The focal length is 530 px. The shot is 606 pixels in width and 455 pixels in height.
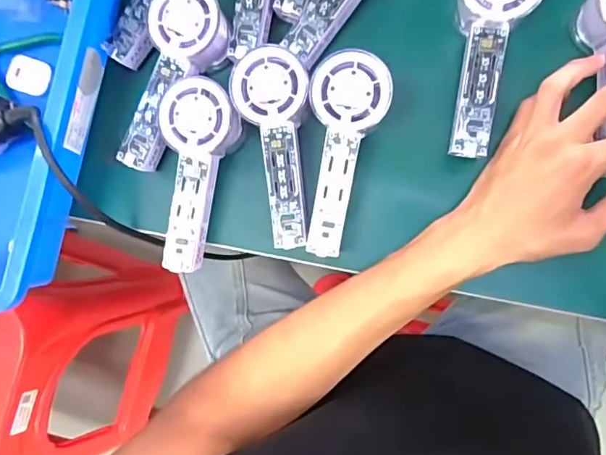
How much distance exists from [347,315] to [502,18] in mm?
237

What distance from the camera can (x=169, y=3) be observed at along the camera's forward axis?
39.8 centimetres

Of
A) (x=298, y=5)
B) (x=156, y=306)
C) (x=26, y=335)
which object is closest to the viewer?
(x=298, y=5)

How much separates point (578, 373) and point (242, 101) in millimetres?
440

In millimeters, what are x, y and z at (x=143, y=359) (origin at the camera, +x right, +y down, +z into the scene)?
(-316, 261, 1034)

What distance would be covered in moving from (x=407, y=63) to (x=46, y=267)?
0.341m

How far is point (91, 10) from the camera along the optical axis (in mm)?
408

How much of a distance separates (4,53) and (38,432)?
1.896ft

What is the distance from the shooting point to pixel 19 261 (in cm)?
38.9

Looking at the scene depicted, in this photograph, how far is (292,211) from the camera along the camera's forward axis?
0.403m

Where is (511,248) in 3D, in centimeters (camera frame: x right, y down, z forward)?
(14.3, 1.4, 36.7)

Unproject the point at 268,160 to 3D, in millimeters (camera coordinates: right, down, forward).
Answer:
(-26, -51, 404)

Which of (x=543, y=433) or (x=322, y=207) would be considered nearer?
(x=322, y=207)

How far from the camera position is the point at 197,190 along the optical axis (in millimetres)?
415

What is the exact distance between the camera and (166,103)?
1.295 ft

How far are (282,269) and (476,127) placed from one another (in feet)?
1.072

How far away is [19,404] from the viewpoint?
28.81 inches

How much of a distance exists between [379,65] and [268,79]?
8.0 centimetres

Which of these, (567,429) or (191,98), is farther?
(567,429)

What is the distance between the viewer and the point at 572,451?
0.464 m

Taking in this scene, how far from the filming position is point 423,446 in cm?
36.5

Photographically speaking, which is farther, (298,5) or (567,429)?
(567,429)

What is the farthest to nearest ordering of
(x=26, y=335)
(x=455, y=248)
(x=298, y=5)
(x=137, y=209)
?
(x=26, y=335), (x=137, y=209), (x=298, y=5), (x=455, y=248)
